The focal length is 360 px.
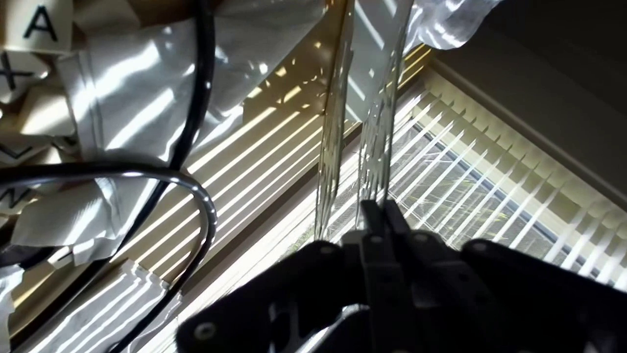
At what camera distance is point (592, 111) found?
506mm

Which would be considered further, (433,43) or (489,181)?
(489,181)

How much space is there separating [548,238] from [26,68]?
57.1cm

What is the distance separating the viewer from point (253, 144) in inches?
11.20

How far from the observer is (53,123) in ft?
0.43

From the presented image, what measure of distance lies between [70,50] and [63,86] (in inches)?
0.58

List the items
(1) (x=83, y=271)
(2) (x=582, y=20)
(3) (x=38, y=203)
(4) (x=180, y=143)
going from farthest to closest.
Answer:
(2) (x=582, y=20), (1) (x=83, y=271), (4) (x=180, y=143), (3) (x=38, y=203)

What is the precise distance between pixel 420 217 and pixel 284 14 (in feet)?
1.22

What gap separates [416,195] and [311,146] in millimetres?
196

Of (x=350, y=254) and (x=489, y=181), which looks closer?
(x=350, y=254)

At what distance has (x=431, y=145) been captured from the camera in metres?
0.53

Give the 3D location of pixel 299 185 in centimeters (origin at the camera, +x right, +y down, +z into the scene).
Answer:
(-2.1, 0.8, 44.5)

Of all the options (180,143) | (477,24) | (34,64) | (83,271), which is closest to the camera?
(34,64)

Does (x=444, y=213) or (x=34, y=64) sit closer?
(x=34, y=64)

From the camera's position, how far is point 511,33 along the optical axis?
1.823 ft

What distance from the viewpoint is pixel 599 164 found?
0.48m

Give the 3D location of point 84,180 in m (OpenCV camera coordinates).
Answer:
(-0.103, 0.001, 0.160)

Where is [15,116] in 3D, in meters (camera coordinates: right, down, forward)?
(-0.103, -0.021, 0.123)

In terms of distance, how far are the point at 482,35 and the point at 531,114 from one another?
14.8 centimetres

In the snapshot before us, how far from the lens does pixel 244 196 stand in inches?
13.59

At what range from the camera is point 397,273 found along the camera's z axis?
0.327 ft

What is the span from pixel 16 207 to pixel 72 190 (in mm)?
20

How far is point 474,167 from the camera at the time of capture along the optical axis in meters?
0.53
